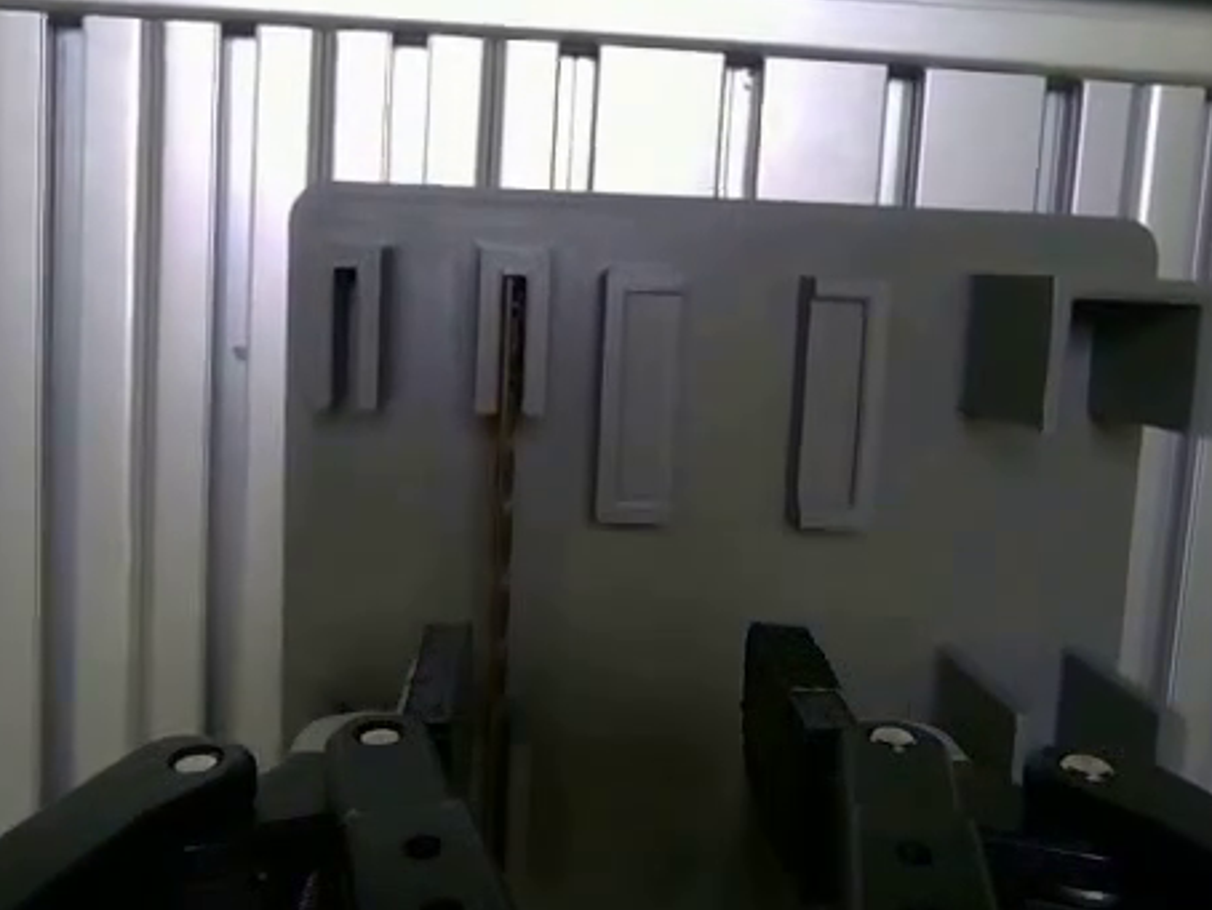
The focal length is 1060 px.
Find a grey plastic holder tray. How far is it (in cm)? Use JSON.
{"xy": [842, 420], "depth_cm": 24.3}
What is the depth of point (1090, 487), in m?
0.255
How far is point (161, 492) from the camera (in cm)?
25.3
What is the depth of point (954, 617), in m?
0.256
